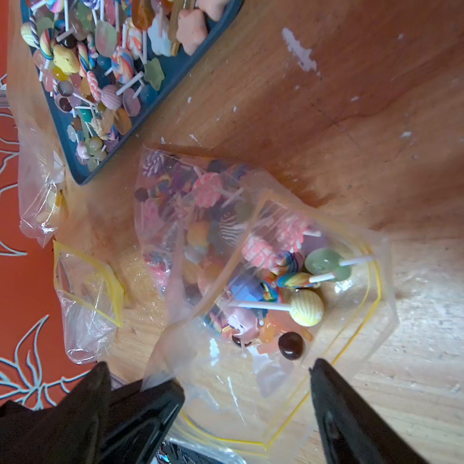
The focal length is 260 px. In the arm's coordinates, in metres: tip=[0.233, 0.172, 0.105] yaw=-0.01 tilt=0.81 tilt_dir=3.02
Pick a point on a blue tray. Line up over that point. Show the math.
Blue tray: at (178, 65)
Where the gripper would land: (318, 282)
Gap right in the image ≈ -0.131 m
Gap up in the image ≈ 0.114 m
Image right, in the arm's axes = (cos(yaw), sin(yaw)) = (cos(-0.01), sin(-0.01)) = (1.000, -0.010)
Image up, in the arm's axes = (-sin(yaw), cos(yaw)) = (0.010, 1.000)
Move = gap right × image right + gap up × image up = -0.131 × (1.000, -0.010) + 0.114 × (0.010, 1.000) = (-0.130, 0.115) m
Target = tip + move = (0.233, 0.172) + (-0.130, 0.115) = (0.103, 0.287) m
Distance to move = √((-0.130)² + 0.115²) = 0.174 m
Lined up before moving (within 0.02 m)? 0.174 ≥ 0.02, so no
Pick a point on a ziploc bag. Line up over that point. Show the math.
Ziploc bag: at (90, 290)
Where the gripper would land: (318, 282)
Gap right in the image ≈ -0.313 m
Gap up in the image ≈ -0.148 m
Image right, in the arm's axes = (cos(yaw), sin(yaw)) = (cos(-0.01), sin(-0.01)) = (1.000, -0.010)
Image up, in the arm's axes = (-sin(yaw), cos(yaw)) = (0.010, 1.000)
Move = gap right × image right + gap up × image up = -0.313 × (1.000, -0.010) + (-0.148) × (0.010, 1.000) = (-0.314, -0.145) m
Target = tip + move = (0.233, 0.172) + (-0.314, -0.145) = (-0.081, 0.027) m
Distance to move = √((-0.314)² + (-0.145)²) = 0.346 m
Lined up before moving (within 0.02 m)? 0.346 ≥ 0.02, so no
